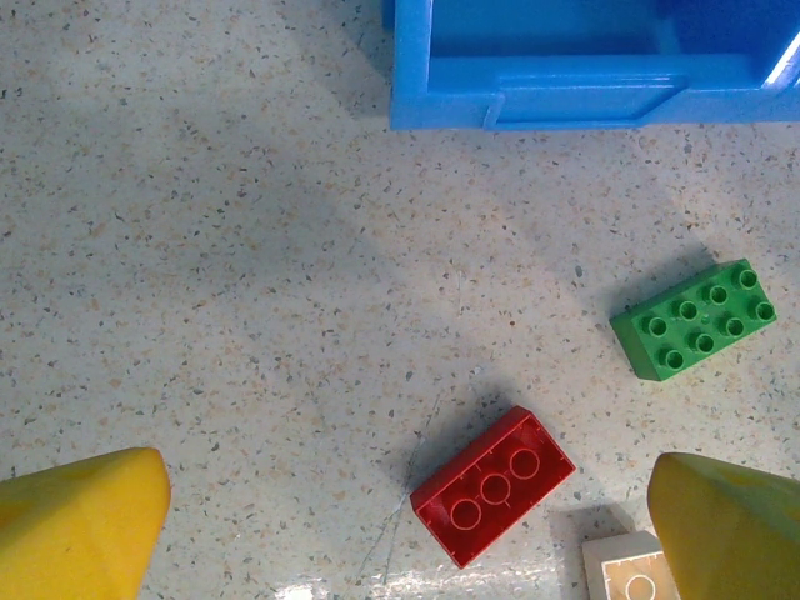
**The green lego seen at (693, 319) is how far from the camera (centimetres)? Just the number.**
21.0

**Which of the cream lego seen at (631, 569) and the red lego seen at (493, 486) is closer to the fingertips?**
red lego

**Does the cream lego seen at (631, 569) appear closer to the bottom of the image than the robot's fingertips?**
yes

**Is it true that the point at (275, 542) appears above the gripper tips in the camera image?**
no

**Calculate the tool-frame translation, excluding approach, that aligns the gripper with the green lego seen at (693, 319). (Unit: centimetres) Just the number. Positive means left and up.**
-12.4, -3.0

